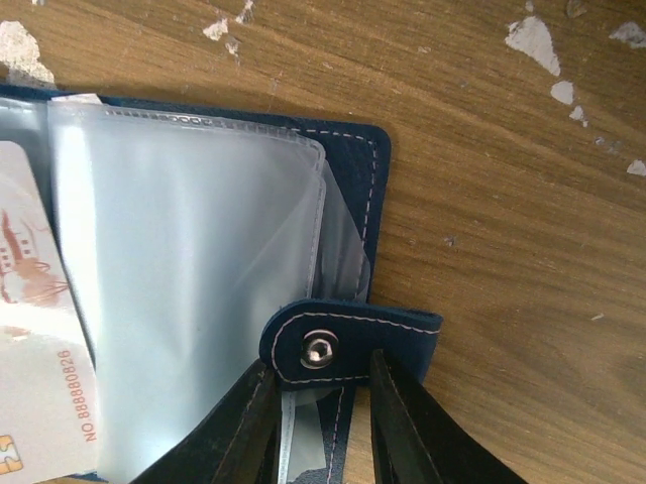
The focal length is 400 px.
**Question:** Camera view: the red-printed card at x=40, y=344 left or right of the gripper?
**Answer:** left

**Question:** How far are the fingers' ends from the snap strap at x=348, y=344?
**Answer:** approx. 1.6 centimetres

